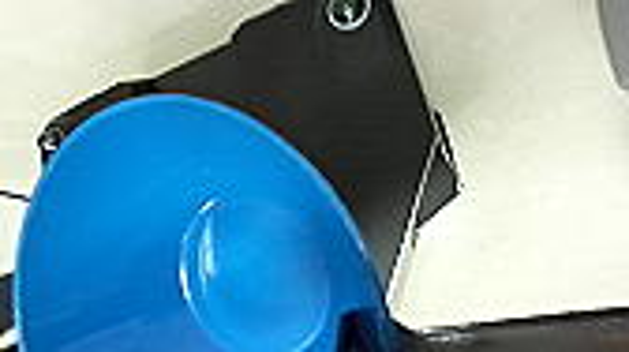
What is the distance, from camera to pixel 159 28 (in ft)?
2.625

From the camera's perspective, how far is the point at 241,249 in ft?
0.591

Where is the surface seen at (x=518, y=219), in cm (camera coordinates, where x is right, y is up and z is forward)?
(38.4, -8.1, 63.4)

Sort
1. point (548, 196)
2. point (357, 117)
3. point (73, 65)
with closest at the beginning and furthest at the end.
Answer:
1. point (357, 117)
2. point (548, 196)
3. point (73, 65)

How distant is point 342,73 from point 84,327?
355 mm

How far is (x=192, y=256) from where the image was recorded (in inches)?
7.45

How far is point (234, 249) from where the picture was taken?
182 millimetres

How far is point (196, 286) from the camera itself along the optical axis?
18.9cm

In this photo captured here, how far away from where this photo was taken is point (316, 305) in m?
0.165

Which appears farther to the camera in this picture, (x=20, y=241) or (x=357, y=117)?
(x=357, y=117)

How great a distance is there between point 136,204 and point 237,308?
77mm

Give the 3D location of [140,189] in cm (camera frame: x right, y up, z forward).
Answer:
(-9.0, -0.7, 17.6)

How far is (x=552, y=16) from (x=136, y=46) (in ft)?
2.910

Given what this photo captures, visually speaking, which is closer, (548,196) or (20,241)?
(20,241)

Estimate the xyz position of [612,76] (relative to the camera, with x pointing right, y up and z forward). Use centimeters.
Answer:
(51.4, 17.1, 58.2)

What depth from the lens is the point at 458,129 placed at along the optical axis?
0.658 m

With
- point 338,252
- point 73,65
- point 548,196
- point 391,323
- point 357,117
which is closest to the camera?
point 391,323

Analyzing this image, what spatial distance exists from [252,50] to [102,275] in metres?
0.364

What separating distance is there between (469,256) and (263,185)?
605 mm

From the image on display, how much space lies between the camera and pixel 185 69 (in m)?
0.562

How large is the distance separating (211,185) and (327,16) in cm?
32.8

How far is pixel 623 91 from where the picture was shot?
0.584 meters

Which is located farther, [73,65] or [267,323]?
[73,65]
